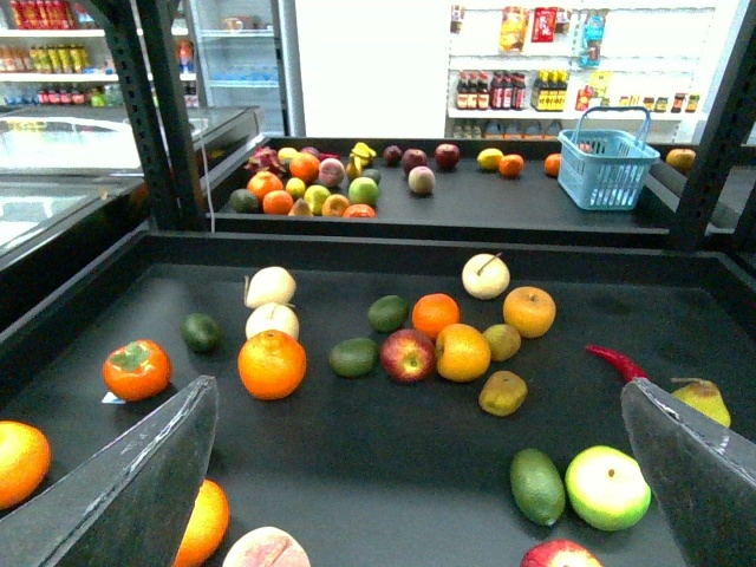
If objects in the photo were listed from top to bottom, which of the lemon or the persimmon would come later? the persimmon
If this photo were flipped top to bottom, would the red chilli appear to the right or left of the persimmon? right
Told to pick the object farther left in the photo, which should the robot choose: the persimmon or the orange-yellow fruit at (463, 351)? the persimmon
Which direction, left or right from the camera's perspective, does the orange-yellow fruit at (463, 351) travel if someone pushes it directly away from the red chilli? left
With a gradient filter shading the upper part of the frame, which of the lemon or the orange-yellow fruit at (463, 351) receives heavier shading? the lemon
